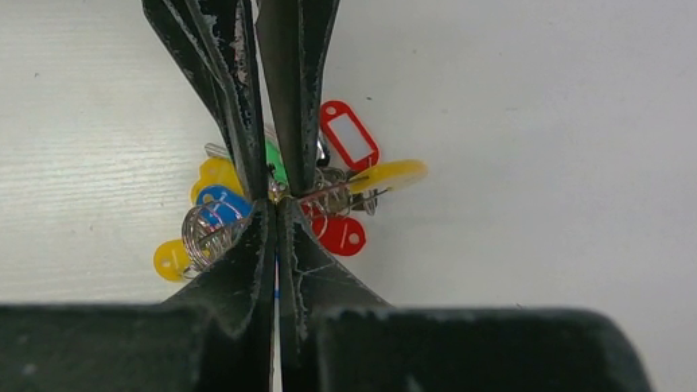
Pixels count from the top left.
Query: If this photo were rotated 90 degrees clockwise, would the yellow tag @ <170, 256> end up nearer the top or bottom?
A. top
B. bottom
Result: A. top
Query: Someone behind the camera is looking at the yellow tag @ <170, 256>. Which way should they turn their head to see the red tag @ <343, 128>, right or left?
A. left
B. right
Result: B. right
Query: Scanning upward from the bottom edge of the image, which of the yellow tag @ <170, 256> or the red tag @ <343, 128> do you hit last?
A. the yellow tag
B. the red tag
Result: B. the red tag
